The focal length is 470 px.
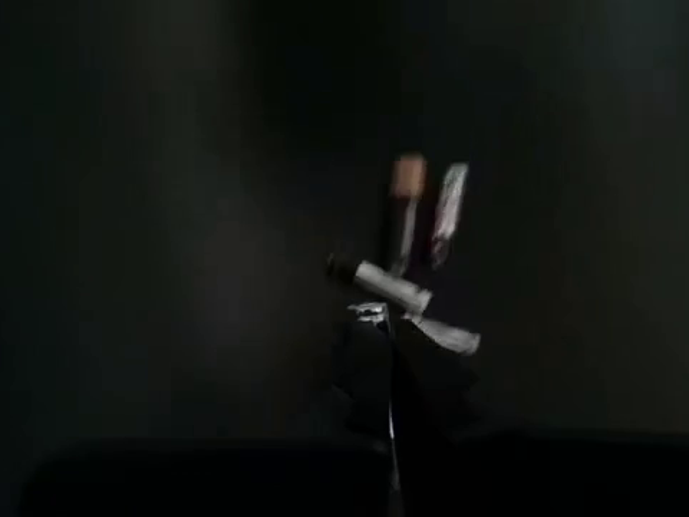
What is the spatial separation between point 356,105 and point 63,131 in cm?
13.3

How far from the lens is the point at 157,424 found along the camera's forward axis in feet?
0.585

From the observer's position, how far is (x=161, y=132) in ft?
0.682

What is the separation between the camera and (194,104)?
0.213 m

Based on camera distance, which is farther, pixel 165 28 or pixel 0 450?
pixel 165 28

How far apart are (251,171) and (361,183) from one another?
0.049 m

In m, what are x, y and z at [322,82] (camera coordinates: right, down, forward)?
(-0.011, -0.083, 0.219)

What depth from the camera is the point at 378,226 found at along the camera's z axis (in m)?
0.203

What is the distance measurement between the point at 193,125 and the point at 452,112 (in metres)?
0.120

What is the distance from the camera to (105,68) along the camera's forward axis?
0.214 m

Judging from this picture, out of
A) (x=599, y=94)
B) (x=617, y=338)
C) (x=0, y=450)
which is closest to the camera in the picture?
(x=0, y=450)

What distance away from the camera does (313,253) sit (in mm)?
199

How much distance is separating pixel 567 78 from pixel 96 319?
9.51 inches

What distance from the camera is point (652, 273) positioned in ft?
0.679

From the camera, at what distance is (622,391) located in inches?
7.62

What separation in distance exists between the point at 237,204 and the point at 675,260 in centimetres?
19.6

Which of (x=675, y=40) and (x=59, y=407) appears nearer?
(x=59, y=407)

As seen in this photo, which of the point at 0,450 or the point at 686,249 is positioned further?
the point at 686,249

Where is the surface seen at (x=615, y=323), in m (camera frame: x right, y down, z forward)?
(0.115, 0.028, 0.200)

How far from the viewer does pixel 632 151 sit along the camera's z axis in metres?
0.221

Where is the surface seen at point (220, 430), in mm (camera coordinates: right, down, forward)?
(-48, 67, 179)

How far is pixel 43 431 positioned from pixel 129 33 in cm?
17.9

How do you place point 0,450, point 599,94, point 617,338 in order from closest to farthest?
point 0,450 < point 617,338 < point 599,94
